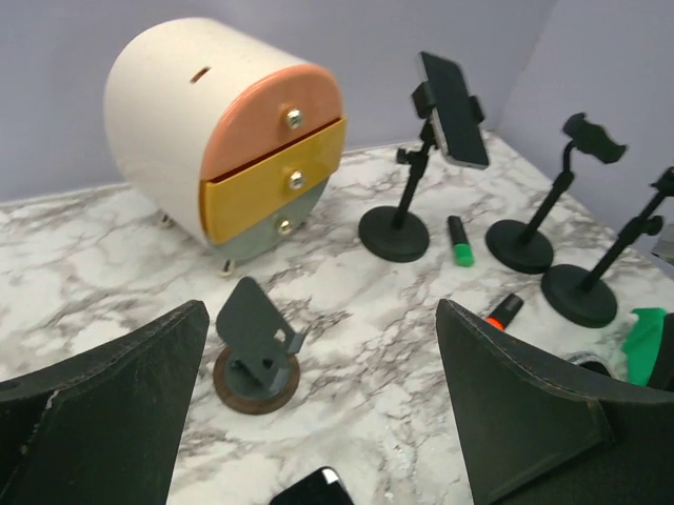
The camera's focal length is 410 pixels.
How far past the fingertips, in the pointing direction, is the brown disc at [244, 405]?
approximately 7.5 centimeters
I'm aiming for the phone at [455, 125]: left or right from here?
right
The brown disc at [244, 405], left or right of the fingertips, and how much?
left 9.2 centimeters
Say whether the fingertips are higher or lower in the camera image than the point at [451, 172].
lower
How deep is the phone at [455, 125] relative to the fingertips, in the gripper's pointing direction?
approximately 32.1 centimeters
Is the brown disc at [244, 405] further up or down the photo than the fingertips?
down
